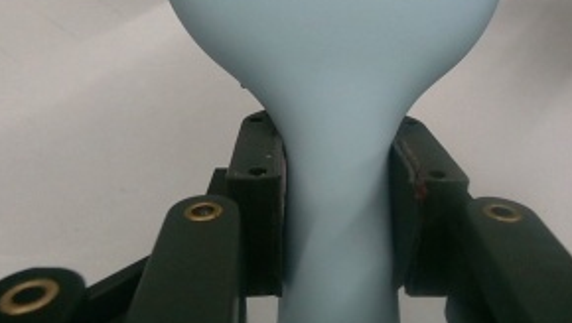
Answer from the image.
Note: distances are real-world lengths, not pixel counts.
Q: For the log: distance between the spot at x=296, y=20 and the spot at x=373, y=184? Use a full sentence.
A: The estimated distance from the spot at x=373, y=184 to the spot at x=296, y=20 is 3.6 centimeters.
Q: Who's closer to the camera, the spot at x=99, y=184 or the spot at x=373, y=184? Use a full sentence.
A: In this photo, of the spot at x=99, y=184 and the spot at x=373, y=184, the one closer to the camera is the spot at x=373, y=184.
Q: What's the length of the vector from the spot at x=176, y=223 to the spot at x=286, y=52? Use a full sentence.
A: Going straight from the spot at x=176, y=223 to the spot at x=286, y=52 covers 3.6 centimeters.
